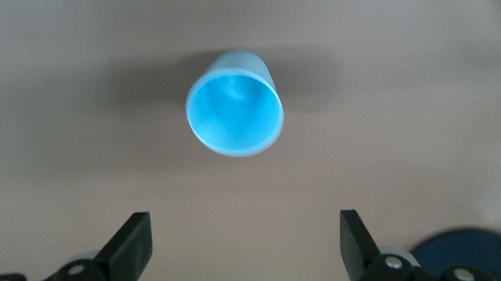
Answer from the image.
* **lateral gap from the jaws to the cup at (235,113) (centimeters; count right as positive):** -2.0
* **depth of the cup at (235,113) (centimeters):** 32.5
* **fingers-to-cup at (235,113) vertical offset, gripper frame (centimeters; count up as positive):** +2.5
